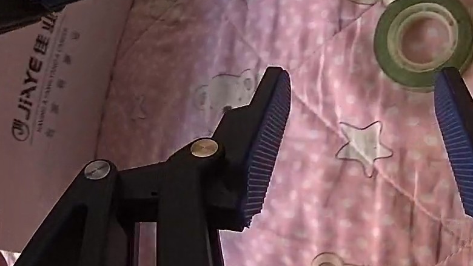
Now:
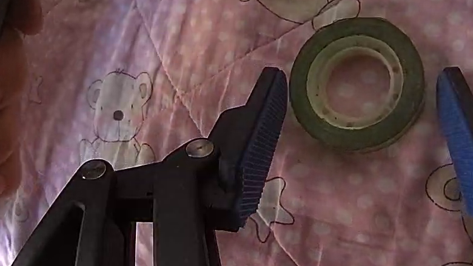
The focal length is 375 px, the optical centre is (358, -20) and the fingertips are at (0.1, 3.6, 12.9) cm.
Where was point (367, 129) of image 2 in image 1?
[437, 69]
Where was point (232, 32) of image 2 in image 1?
[319, 21]
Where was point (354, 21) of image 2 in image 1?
out of view
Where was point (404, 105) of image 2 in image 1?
[461, 46]
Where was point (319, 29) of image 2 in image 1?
[388, 5]
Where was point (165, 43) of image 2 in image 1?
[261, 42]
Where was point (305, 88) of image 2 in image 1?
[387, 49]
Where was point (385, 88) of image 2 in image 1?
[446, 37]
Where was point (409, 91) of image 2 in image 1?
[464, 36]
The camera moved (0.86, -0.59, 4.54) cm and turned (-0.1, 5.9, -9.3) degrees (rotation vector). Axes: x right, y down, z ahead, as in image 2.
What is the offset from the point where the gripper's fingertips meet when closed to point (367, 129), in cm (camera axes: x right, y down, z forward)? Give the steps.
Match in image 1: (437, 69)
Lens distortion: too large to triangulate
Depth ≈ 11.4 cm
Right of the camera ≈ 0.3 cm
Down from the camera ≈ 4.8 cm
From the fingertips = (right, down, depth) - fingertips = (0.3, 4.8, 11.4) - (0.1, 3.6, 12.9) = (0.2, 1.2, -1.5) cm
Would closing now pinch that exact spot? yes
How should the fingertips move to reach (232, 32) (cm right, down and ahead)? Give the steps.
Match in image 1: (319, 21)
Lens distortion: too large to triangulate
Depth ≈ 15.1 cm
Right of the camera ≈ -5.3 cm
Down from the camera ≈ 2.2 cm
From the fingertips = (right, down, depth) - fingertips = (-5.3, 2.2, 15.1) - (0.1, 3.6, 12.9) = (-5.4, -1.4, 2.2) cm
Would closing now pinch that exact spot? no
